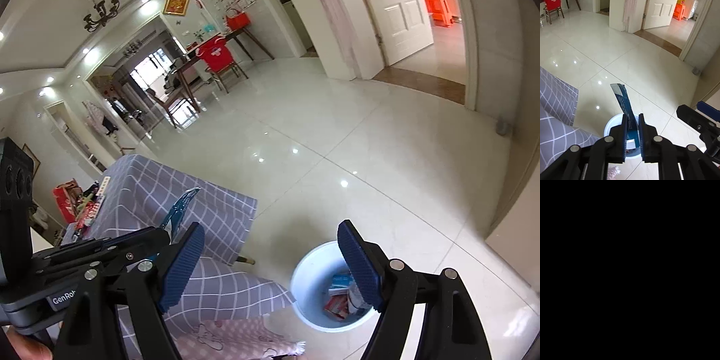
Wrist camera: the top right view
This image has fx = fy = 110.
Query: I'm trying to tell which is farther from the camera, the surface at (663, 72) or the long blue wrapper at pixel (624, 104).
Result: surface at (663, 72)
Query: Tell me the distance from the camera to the surface at (649, 5). In millimetres, please.
Result: 1282
Query: Find the real distance, not the image one, between the long blue wrapper at pixel (624, 104) and the surface at (709, 75). In millimetres, please.
Result: 1036
